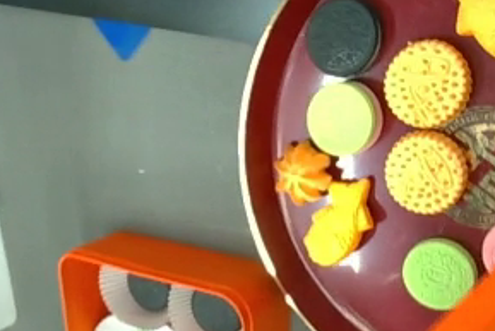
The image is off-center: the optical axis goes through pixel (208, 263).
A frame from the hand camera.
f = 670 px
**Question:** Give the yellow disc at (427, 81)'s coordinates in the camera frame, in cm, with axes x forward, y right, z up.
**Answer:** (37.2, 12.2, 10.1)

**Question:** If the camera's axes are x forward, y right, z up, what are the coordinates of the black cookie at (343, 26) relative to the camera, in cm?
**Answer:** (39.0, 7.8, 13.7)

